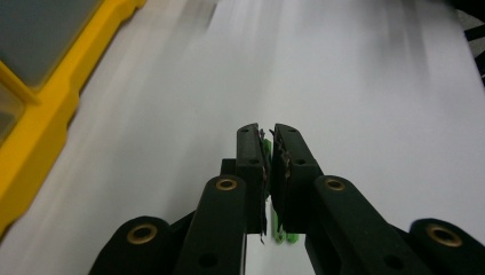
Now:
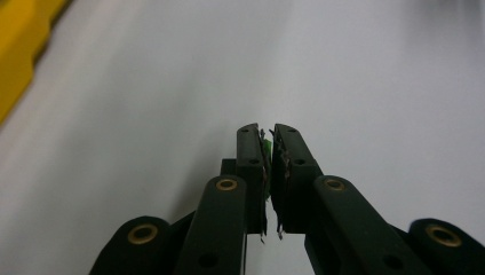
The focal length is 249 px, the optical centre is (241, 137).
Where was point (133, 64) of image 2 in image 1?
[148, 121]
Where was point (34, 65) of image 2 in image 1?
[68, 130]
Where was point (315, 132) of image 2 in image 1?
hidden
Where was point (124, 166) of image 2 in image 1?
[147, 210]
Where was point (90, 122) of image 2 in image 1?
[116, 173]
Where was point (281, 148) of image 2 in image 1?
on the gripper
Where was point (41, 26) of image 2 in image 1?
[74, 98]
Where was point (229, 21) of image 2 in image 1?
[224, 77]
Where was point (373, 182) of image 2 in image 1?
hidden
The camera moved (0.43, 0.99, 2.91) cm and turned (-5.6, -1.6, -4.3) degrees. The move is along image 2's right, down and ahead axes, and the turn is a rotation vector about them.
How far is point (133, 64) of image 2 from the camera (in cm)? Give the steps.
In image 1: (148, 121)
Lens distortion: small
With the camera's turn undone = (148, 121) rotated by (5.6, 1.6, 4.3) degrees = (157, 90)
Parallax in y = 90 - 64 = 26 px
Pixels from centre = 90 - 137 = -47 px
Depth = (focal length * move down - pixels from centre * move ahead) / parallax = (249 * 0.99 - (-47) * 2.91) / 26 = (246.51 - (-136.77)) / 26 = 383.28 / 26 = 14.7 cm
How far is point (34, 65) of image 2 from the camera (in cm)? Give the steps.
In image 1: (68, 130)
Lens distortion: small
With the camera's turn undone = (68, 130) rotated by (5.6, 1.6, 4.3) degrees = (78, 93)
Parallax in x = 78 - 34 = 44 px
Pixels from centre = 78 - 241 = -163 px
Depth = (focal length * move right - pixels from centre * move ahead) / parallax = (249 * 0.43 - (-163) * 2.91) / 44 = (107.07 - (-474.33)) / 44 = 581.4 / 44 = 13.2 cm
